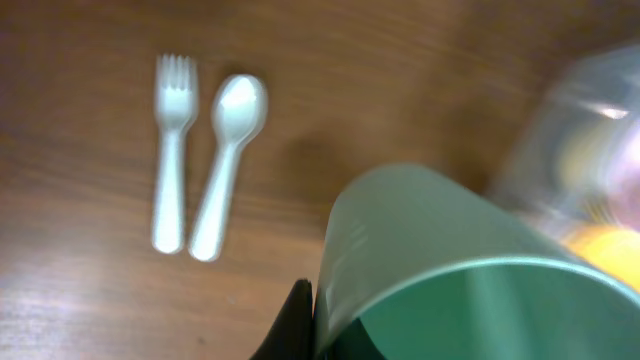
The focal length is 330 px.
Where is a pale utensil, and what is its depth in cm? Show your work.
Location: (238, 111)
Endpoints: (206, 260), (247, 75)
Span in the image = sqrt((247 - 206)**2 + (260 - 75)**2) = 189 px
Actual span ~ 16.4 cm
Depth = focal length * actual span / span in the image = 330 * 16.4 / 189 = 28.6 cm
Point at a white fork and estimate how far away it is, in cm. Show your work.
Location: (176, 80)
Endpoints: (172, 253), (177, 57)
Span in the image = sqrt((177 - 172)**2 + (253 - 57)**2) = 196 px
Actual span ~ 16.4 cm
Depth = focal length * actual span / span in the image = 330 * 16.4 / 196 = 27.6 cm
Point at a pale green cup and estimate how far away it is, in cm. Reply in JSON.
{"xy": [458, 313], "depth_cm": 12.4}
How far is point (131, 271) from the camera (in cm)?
28.3
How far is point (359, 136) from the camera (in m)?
0.289
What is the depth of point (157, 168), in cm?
27.0
